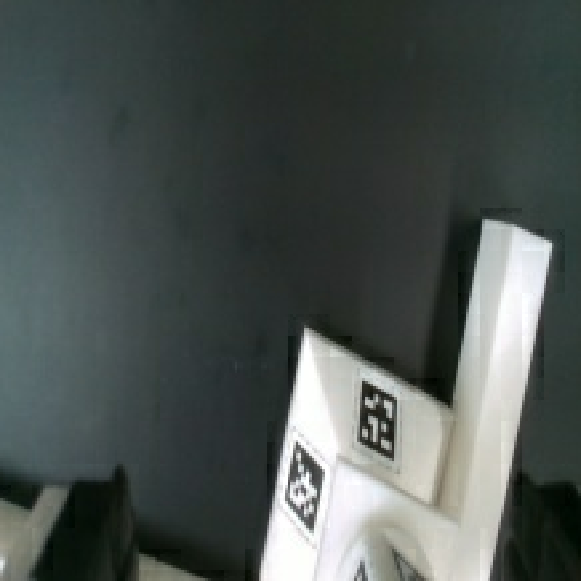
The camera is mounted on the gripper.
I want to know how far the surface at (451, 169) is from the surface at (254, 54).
111 mm.

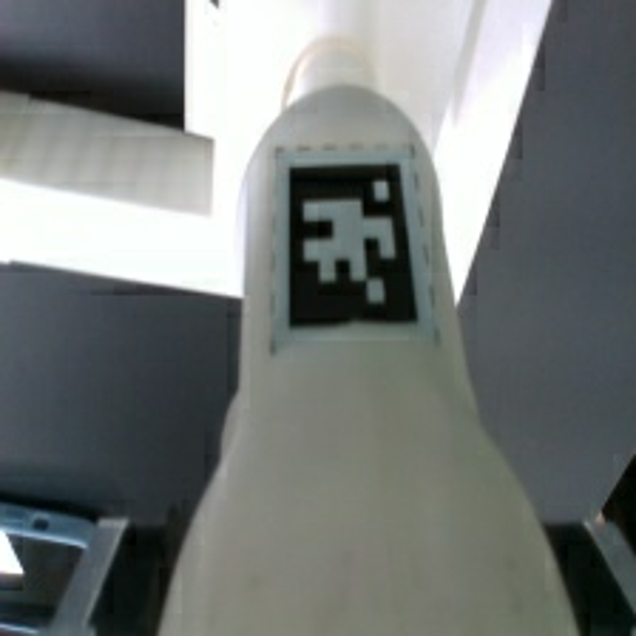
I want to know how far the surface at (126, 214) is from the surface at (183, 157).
25 mm.

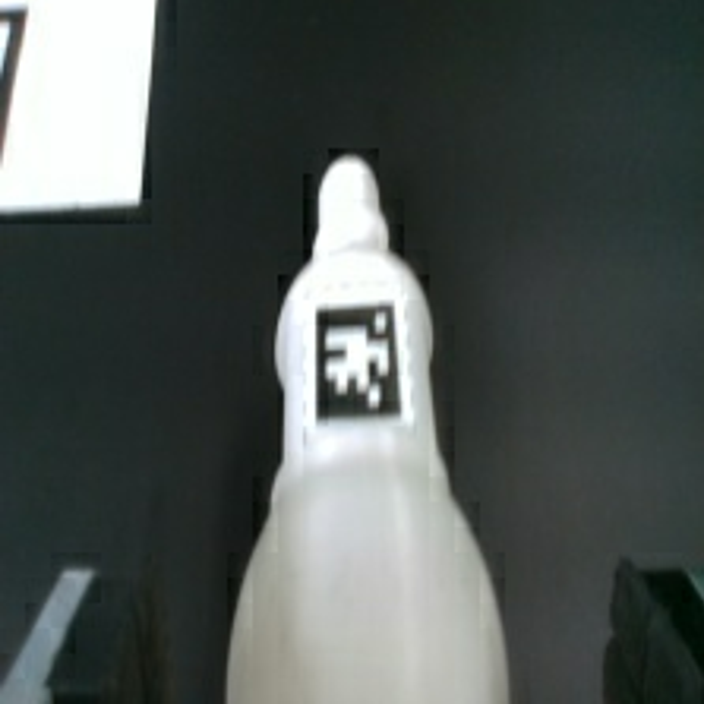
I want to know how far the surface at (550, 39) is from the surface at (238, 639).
191 mm.

